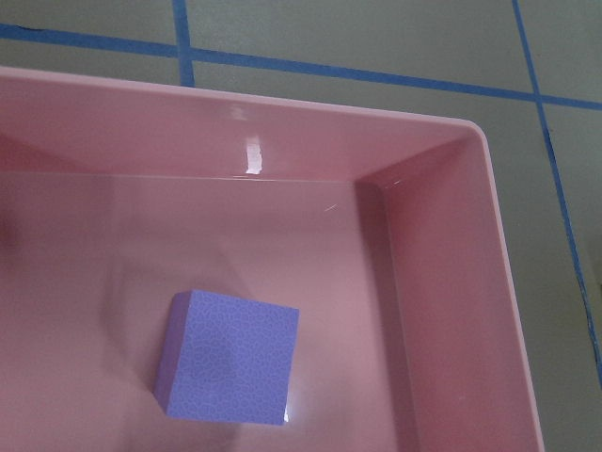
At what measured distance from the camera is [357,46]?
39.2cm

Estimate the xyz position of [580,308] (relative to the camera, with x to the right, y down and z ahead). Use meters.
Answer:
(0.293, 0.084, 0.455)

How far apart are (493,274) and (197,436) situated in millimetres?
210

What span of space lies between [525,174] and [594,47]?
10.44 inches

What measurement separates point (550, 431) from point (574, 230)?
21.2 cm

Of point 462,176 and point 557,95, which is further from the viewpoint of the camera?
point 557,95

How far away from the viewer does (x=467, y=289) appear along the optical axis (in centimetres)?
29.5

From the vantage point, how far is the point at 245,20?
0.346 meters

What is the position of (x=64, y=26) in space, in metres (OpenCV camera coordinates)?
(-0.155, -0.131, 0.284)

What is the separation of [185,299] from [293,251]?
10.4 cm

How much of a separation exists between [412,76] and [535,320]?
263mm

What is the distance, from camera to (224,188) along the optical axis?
30.7 cm

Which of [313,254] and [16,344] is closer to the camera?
[16,344]

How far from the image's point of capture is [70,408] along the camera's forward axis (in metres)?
0.241

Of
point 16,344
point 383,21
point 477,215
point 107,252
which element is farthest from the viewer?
point 383,21

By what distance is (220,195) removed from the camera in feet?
0.999

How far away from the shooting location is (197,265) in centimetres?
28.8

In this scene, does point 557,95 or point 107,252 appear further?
point 557,95

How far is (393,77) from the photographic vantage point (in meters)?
0.404

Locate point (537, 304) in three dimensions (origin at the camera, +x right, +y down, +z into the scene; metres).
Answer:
(0.232, 0.075, 0.427)

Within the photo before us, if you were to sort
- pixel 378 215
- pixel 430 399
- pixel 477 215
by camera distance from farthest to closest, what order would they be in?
1. pixel 378 215
2. pixel 430 399
3. pixel 477 215

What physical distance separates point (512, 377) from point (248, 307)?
6.54 inches

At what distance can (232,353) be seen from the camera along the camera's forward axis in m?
0.227
